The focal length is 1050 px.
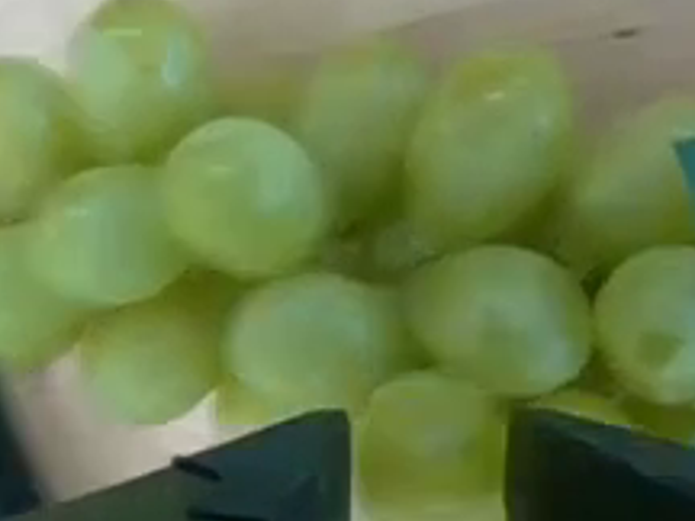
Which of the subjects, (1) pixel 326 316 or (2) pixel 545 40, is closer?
(1) pixel 326 316

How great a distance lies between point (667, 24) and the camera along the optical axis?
137 millimetres

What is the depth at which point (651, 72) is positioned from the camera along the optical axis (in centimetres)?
14.0

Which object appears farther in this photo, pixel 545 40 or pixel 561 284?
pixel 545 40

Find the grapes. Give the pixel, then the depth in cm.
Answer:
[310, 217], 12.0 cm

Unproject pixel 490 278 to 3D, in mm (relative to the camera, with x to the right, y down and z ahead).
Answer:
(16, 2, 115)

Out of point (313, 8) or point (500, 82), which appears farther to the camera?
point (313, 8)

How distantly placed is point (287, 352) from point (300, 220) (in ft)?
0.051

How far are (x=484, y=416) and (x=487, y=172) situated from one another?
0.027m

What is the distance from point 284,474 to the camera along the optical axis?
0.250ft

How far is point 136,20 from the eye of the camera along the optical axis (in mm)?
126

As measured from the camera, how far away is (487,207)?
12.0 cm

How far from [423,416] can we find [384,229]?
0.086ft

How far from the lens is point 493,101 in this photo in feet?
0.383

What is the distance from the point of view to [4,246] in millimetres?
132

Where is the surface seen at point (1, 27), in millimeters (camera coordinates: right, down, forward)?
(-56, -37, 167)

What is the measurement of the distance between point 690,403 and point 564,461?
30 millimetres

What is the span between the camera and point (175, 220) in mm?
120
